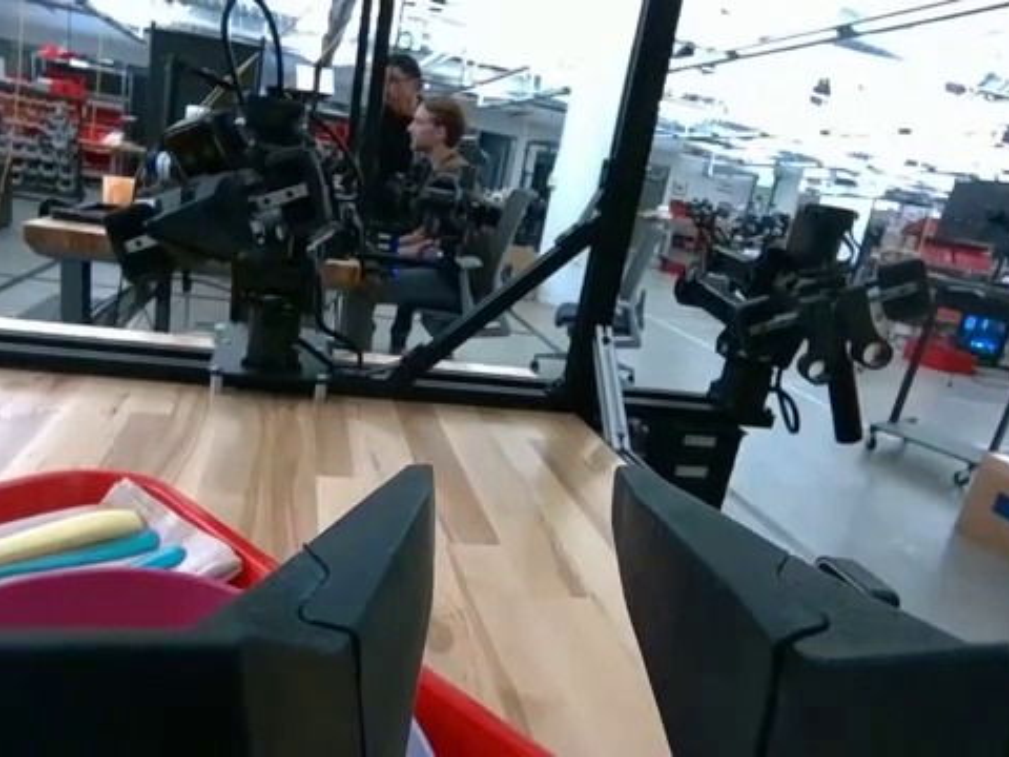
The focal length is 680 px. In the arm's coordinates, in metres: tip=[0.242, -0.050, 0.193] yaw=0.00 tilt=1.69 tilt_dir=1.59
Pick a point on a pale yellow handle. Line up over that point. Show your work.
Pale yellow handle: pixel (85, 528)
Spot straight below the gripper: below the picture
Gap right in the picture ~ -0.223 m
Gap up in the picture ~ 0.277 m
Picture right, in the arm's axes = (cos(yaw), sin(yaw)) = (cos(0.00), sin(0.00)) = (1.000, 0.000)
Picture up, in the arm's axes = (-sin(yaw), cos(yaw)) = (0.000, 1.000)
Move = gap right * picture right + gap up * picture up = -0.223 * (1.000, 0.000) + 0.277 * (0.000, 1.000) = (-0.223, 0.277) m
Target = tip + move = (0.242, -0.050) + (-0.223, 0.277) = (0.019, 0.227) m
Length of the move = sqrt((-0.223)**2 + 0.277**2) = 0.356 m
Lined up already (within 0.02 m)? 0.356 >= 0.02, so no
